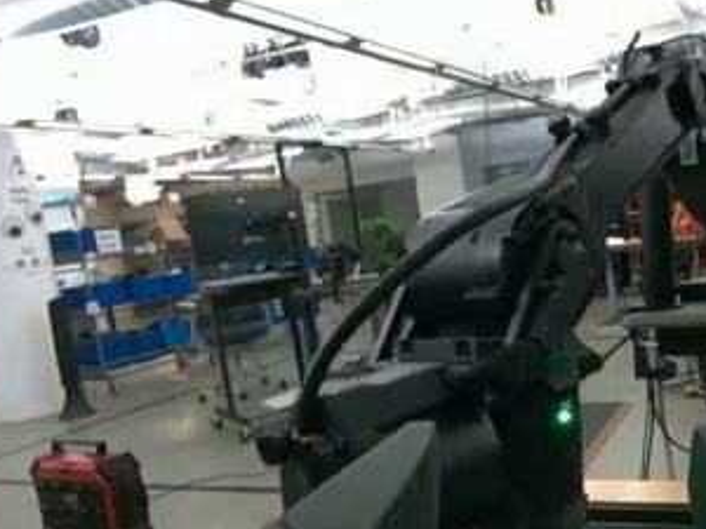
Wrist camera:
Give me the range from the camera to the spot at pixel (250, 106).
5901 millimeters
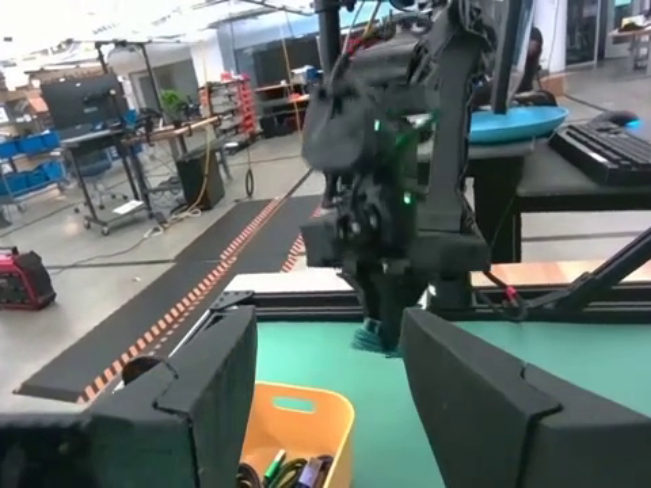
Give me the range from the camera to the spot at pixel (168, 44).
4936 millimeters
